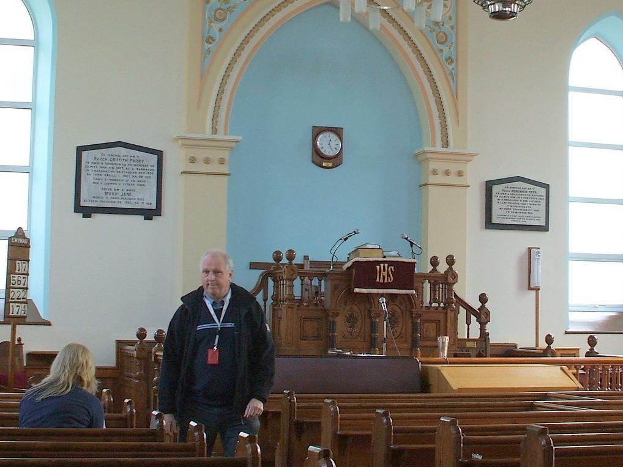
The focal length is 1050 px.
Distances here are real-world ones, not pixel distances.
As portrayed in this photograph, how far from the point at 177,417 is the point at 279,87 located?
7.22 meters

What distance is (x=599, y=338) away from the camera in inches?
461

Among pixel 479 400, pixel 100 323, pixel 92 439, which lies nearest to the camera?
pixel 92 439

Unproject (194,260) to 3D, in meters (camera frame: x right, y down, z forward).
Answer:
(-1.15, 0.27, 10.37)

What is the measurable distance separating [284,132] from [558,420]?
707cm

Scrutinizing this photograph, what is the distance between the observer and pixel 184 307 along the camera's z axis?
4.56 meters

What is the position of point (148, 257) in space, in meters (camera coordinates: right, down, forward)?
(-1.60, 0.24, 10.43)

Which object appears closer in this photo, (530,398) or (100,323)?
(530,398)

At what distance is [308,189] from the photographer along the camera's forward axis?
1132 cm

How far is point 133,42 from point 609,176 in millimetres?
5766

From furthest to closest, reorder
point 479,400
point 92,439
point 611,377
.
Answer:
point 611,377 > point 479,400 > point 92,439

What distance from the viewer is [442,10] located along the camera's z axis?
36.8 ft

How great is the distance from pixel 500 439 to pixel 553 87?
8.51 meters

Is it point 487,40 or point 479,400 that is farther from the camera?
point 487,40

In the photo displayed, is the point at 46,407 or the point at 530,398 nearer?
the point at 46,407

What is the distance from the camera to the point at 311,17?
37.4 ft

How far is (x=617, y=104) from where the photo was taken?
41.0 feet

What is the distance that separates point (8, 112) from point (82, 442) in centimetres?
775

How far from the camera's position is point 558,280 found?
1154 centimetres

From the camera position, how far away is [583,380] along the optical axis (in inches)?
323

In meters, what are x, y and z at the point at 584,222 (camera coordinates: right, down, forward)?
(3.24, -0.13, 12.26)

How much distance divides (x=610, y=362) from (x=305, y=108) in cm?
466

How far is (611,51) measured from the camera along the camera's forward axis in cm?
1247
